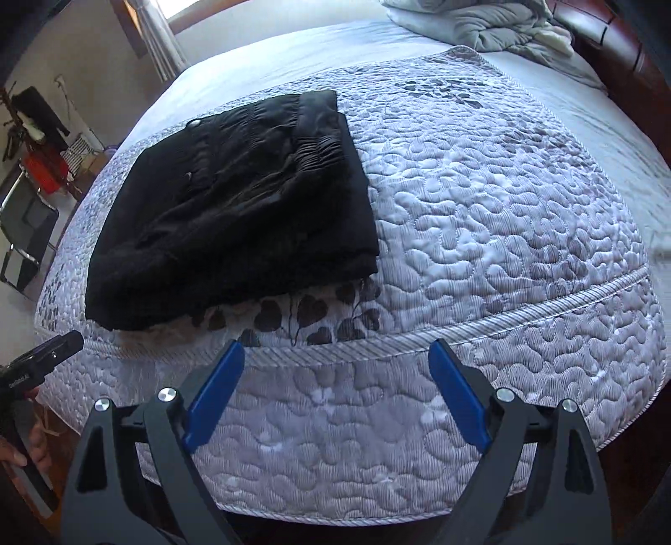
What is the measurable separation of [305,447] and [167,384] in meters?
0.158

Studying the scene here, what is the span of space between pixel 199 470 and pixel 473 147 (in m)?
0.469

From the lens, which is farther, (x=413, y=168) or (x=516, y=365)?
(x=413, y=168)

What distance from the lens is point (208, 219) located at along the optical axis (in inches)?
7.17

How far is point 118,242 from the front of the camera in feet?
0.672

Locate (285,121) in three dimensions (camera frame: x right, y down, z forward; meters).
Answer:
(-0.048, -0.140, 0.201)

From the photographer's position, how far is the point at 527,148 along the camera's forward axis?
0.255 m

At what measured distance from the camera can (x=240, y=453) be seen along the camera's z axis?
0.559 feet

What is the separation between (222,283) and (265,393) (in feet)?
0.322

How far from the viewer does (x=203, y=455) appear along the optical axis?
169 mm

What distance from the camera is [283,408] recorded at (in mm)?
187

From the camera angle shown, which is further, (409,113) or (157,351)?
(409,113)

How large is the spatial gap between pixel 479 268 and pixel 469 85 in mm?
433

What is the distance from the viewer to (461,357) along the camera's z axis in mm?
183

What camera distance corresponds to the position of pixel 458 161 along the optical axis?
0.257 m

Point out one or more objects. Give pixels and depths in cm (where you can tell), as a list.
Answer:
- gathered waistband (318,144): 18.3 cm
- chair (25,234)

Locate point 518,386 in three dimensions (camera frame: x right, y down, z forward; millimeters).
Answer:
(150, 93, 160)

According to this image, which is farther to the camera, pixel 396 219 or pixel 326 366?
pixel 396 219
